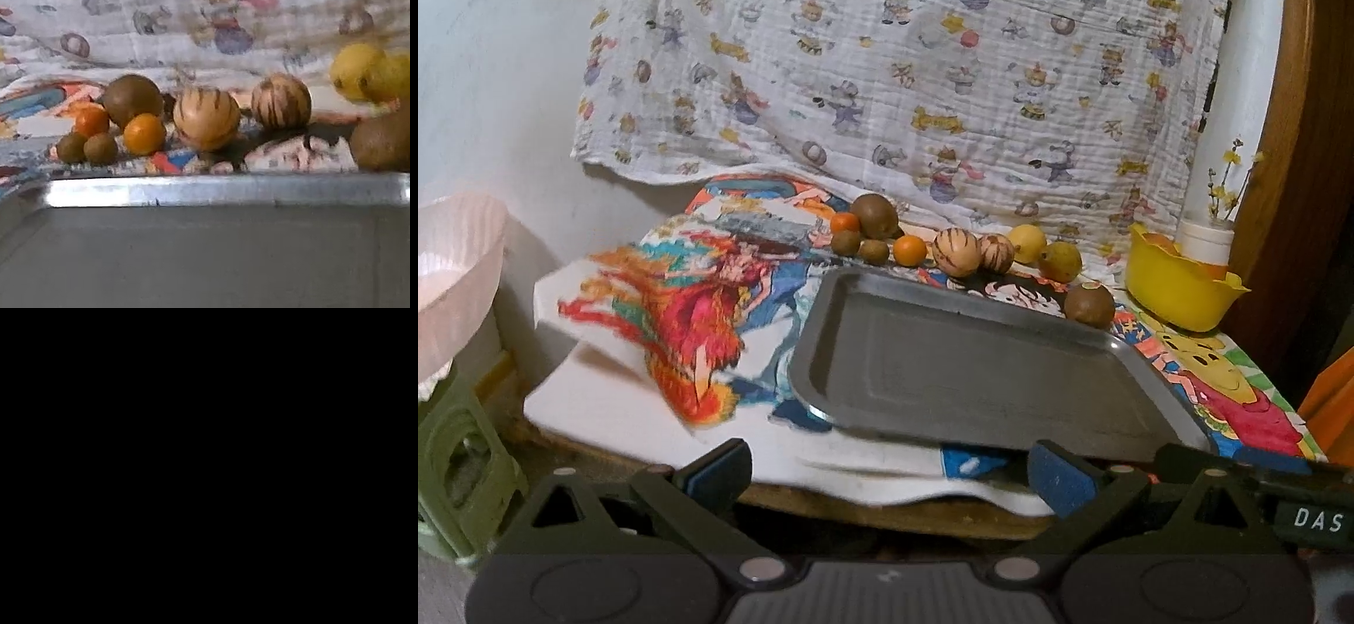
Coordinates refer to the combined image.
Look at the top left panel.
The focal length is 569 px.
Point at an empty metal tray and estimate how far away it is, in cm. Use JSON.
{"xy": [194, 290], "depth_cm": 28.2}
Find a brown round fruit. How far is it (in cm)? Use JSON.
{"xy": [133, 100], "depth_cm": 51.5}
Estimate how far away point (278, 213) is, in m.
0.34
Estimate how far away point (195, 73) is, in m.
0.59
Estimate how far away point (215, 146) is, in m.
0.44
